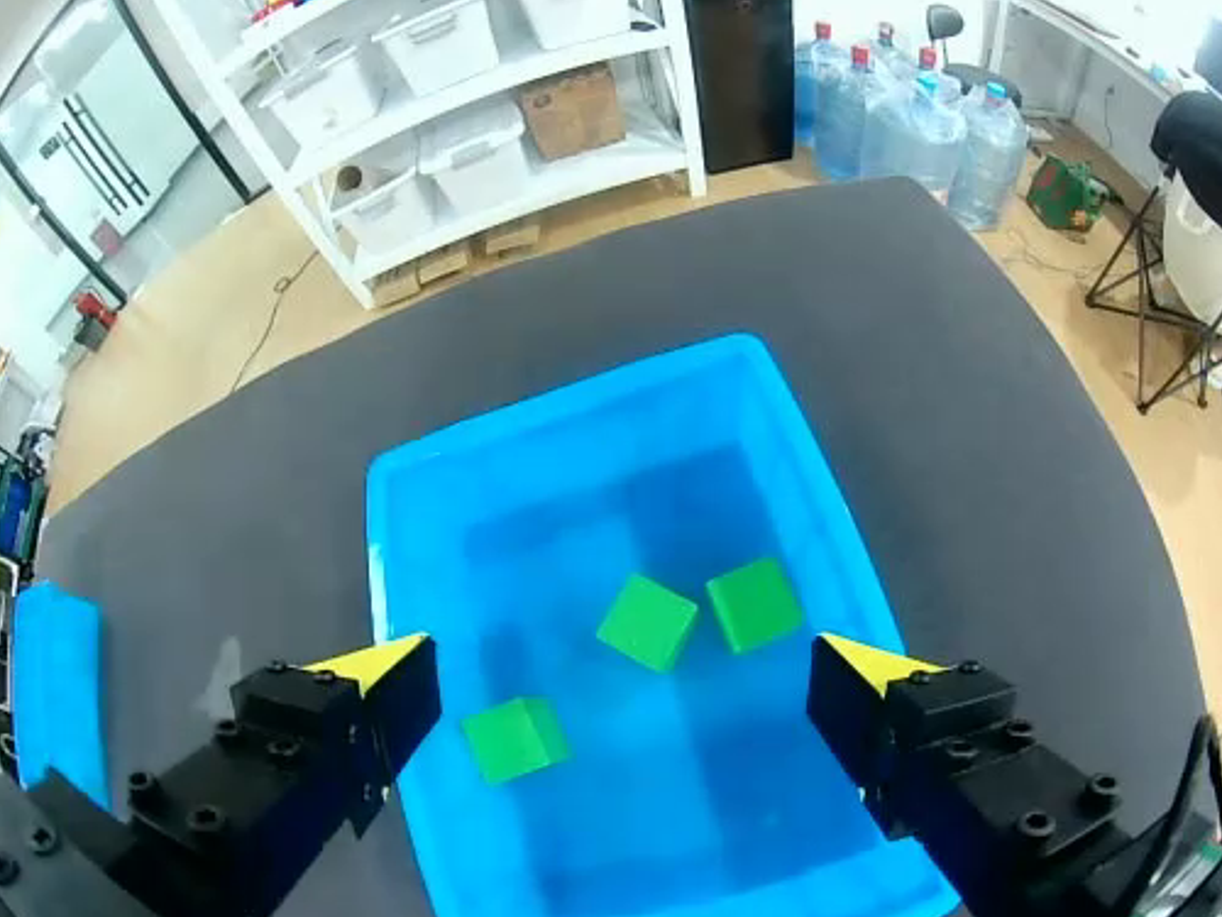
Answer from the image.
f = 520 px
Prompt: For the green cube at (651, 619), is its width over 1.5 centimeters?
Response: yes

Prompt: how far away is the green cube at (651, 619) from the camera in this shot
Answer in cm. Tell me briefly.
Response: About 19.0 centimeters.

